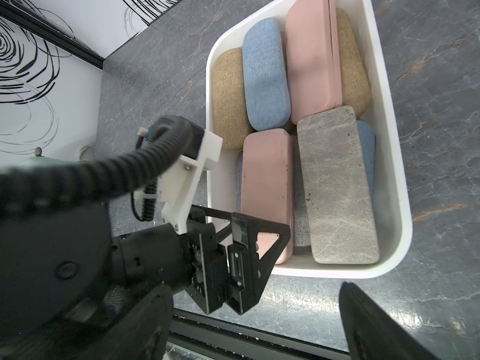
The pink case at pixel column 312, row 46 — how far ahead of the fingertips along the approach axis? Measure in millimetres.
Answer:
237mm forward.
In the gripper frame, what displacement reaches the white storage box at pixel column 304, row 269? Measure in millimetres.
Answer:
The hand-frame displacement from the fingertips to the white storage box at pixel column 304, row 269 is 54mm right, 101mm down and 102mm forward.
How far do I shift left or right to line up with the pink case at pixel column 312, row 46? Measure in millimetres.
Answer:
Should be 70mm right.
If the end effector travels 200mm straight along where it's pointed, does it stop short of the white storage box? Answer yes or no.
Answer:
no
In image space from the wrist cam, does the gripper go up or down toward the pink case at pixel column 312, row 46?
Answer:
Head up to aim at the pink case at pixel column 312, row 46.
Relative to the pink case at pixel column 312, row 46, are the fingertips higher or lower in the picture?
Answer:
In the picture, the fingertips appear lower than the pink case at pixel column 312, row 46.
